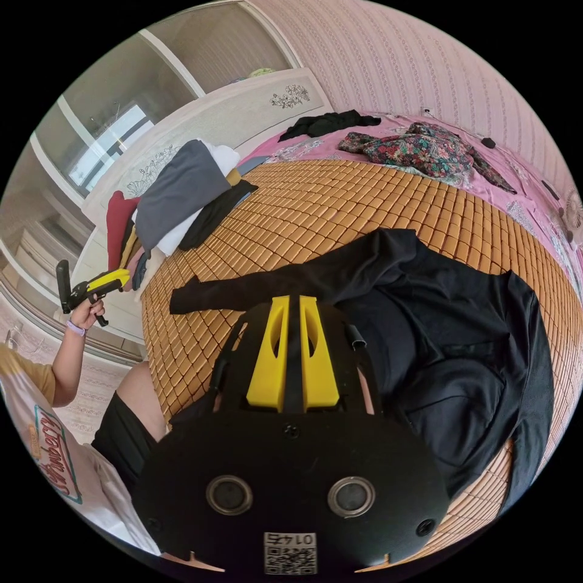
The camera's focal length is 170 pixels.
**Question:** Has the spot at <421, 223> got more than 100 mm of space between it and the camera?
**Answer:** yes

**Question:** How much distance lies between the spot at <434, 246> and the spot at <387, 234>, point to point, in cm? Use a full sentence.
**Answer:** In the real scene, the spot at <434, 246> and the spot at <387, 234> are separated by 8.4 cm, point to point.

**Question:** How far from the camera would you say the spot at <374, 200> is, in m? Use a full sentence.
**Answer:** Relative to the camera, the spot at <374, 200> sits at a depth of 0.294 m.

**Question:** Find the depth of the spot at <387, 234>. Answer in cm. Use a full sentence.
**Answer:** The distance from the camera to the spot at <387, 234> is 22.3 cm.

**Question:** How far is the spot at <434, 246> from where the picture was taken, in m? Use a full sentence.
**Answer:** The estimated depth of the spot at <434, 246> from the camera is 0.204 m.

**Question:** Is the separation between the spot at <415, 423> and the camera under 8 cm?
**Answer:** no

